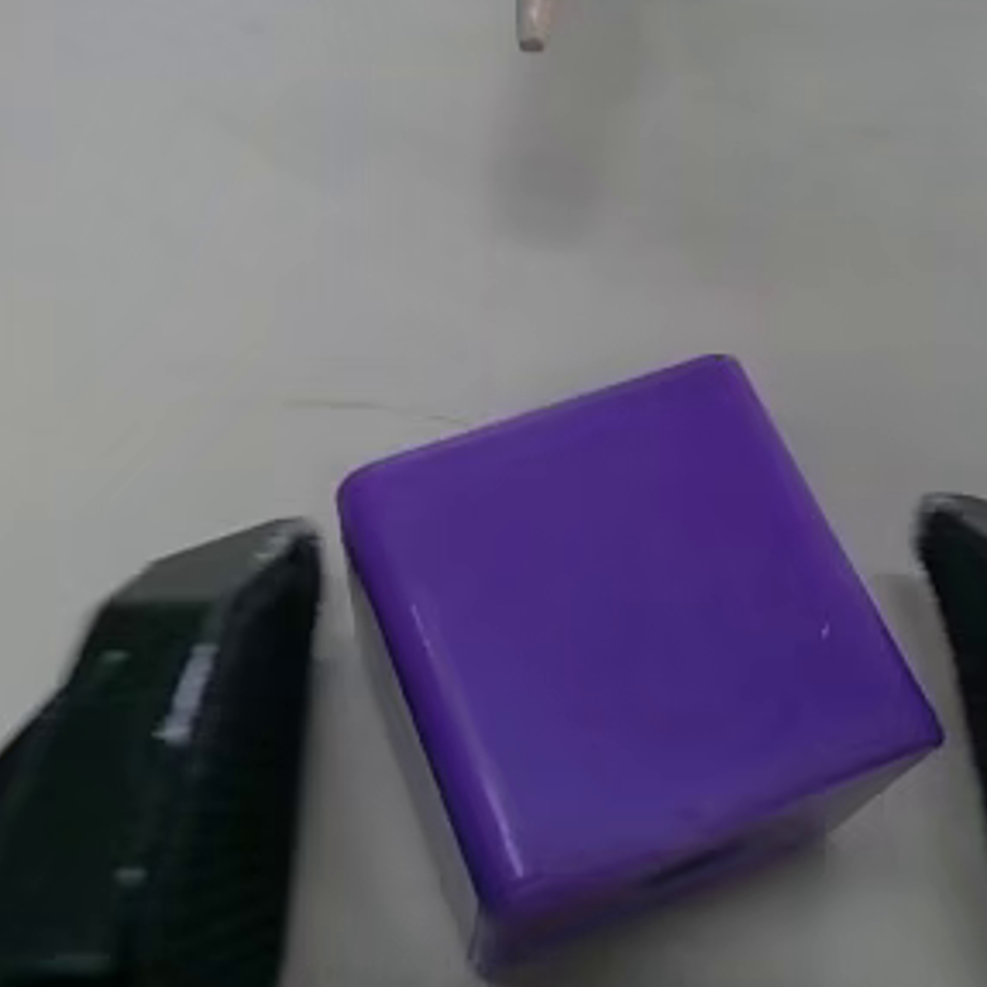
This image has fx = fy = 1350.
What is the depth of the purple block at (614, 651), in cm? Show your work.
Real span ~ 3.1 cm
Endpoints: (401, 727), (852, 567)
Apparent span = sqrt((852 - 401)**2 + (727 - 567)**2) = 479 px
Distance = focal length * real span / apparent span = 1350 * 3.1 / 479 = 8.7 cm
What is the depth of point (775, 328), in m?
0.12
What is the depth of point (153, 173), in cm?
12.7
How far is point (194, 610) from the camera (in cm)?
8.8
